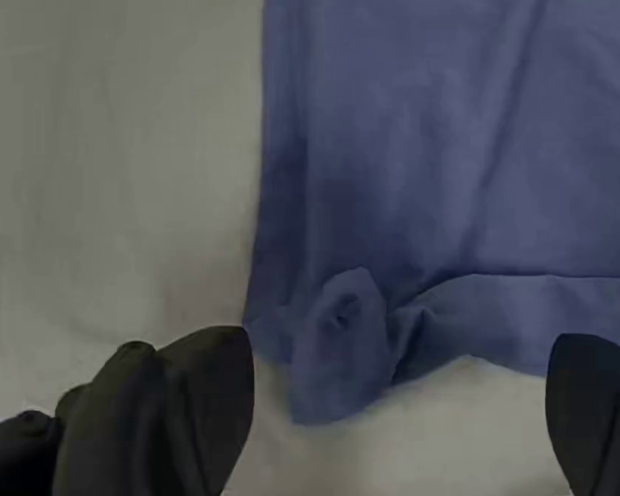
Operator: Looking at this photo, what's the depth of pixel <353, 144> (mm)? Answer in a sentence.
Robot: The camera is separated from pixel <353, 144> by 217 mm.
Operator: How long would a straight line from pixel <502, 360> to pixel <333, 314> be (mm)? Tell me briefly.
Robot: Straight-line distance, pixel <502, 360> to pixel <333, 314>: 79 mm.
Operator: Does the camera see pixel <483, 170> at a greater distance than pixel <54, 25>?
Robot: No
